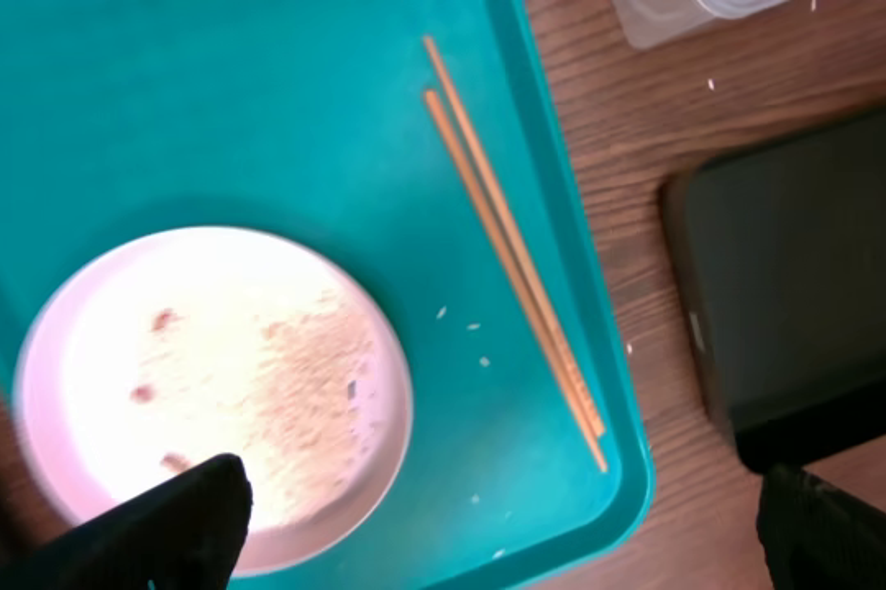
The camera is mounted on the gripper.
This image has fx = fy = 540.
(1) Tell me whether the jaws would still fall short of the teal tray at (x=182, y=112) once pushed 30 centimeters along their axis.
Solution: no
(2) Project the fingertip-to-bowl at (x=95, y=467) vector onto the approach axis: how long is it, in cm?
Solution: Roughly 13.4 centimeters.
(3) does the gripper need to shift left to line up with the teal tray at (x=182, y=112)
Solution: yes
